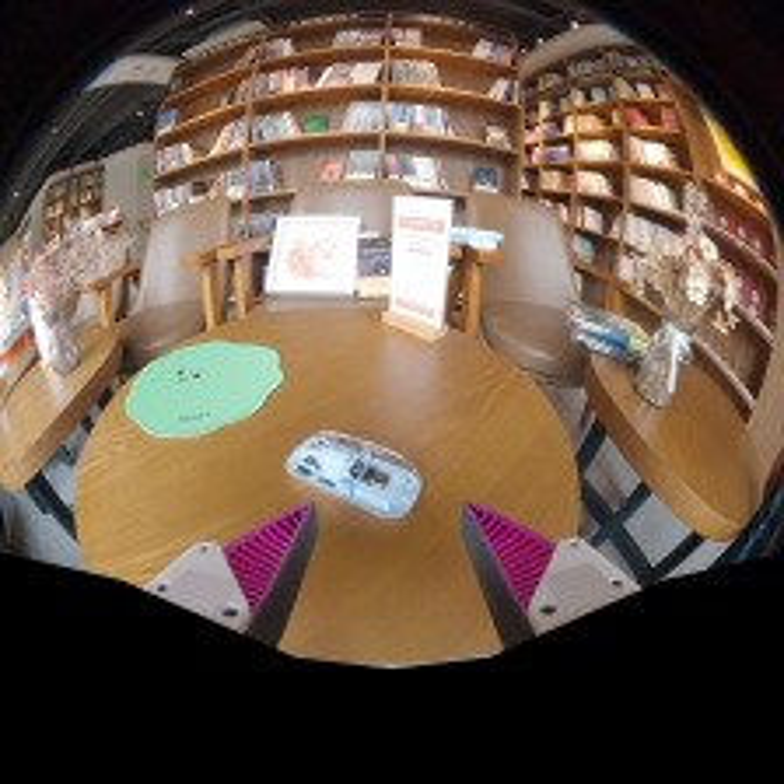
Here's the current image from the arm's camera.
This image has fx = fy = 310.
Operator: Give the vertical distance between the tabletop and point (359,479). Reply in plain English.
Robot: Point (359,479) is 1.5 centimeters above the tabletop.
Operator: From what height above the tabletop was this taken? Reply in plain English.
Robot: The lens's height over the tabletop is 21.3 centimeters.
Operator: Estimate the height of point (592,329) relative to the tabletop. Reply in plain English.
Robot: Relative to the tabletop, the height of point (592,329) is 3.6 centimeters.
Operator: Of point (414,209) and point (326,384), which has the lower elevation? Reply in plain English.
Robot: The one that's lower is point (326,384).
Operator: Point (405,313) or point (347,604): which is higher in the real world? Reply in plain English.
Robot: Of point (405,313) and point (347,604), point (405,313) is higher.
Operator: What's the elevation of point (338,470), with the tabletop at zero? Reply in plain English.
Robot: Relative to the tabletop, the height of point (338,470) is 1.7 centimeters.
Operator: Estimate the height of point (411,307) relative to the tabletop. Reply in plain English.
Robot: Measured up from the tabletop, point (411,307) is at 3.7 centimeters.
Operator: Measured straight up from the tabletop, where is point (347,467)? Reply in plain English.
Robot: Point (347,467) is 2.0 centimeters above the tabletop.
